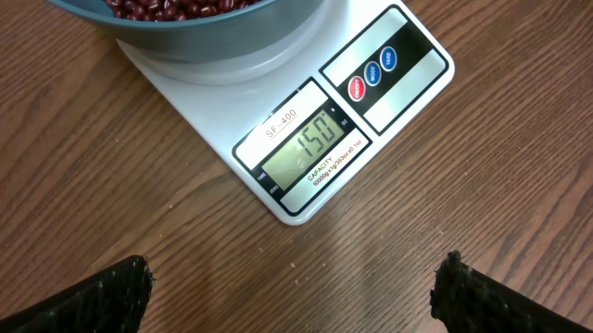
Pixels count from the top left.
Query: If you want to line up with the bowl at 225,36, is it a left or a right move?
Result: left
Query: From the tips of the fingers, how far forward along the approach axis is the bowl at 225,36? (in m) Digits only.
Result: 0.060
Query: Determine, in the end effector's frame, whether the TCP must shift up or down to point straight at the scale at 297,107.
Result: up
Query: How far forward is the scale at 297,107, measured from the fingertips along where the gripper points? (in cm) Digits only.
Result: 10.8
